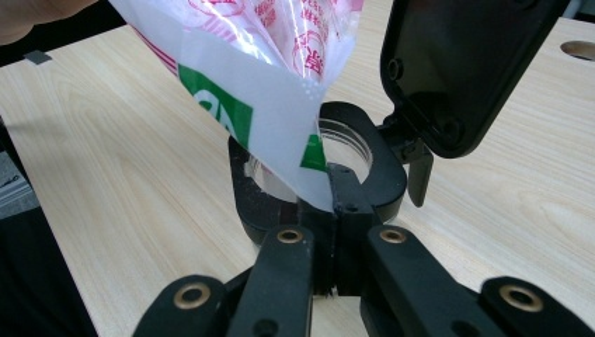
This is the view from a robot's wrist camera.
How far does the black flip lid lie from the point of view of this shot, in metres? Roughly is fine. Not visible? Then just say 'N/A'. 0.11
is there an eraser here No
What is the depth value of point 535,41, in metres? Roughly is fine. 0.08
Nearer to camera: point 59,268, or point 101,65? point 59,268
